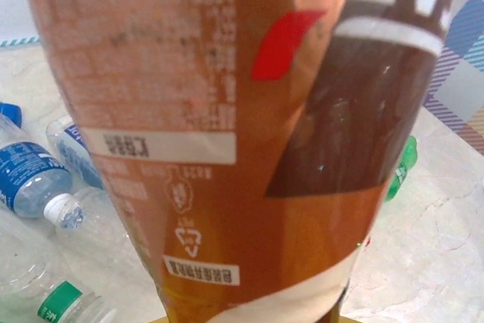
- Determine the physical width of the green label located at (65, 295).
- 1.9 centimetres.
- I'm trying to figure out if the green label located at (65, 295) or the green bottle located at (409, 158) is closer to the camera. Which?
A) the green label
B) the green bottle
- A)
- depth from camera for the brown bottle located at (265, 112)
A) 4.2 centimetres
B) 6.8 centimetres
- A)
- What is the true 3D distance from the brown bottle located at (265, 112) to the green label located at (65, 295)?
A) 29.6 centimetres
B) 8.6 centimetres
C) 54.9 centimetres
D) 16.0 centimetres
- A)
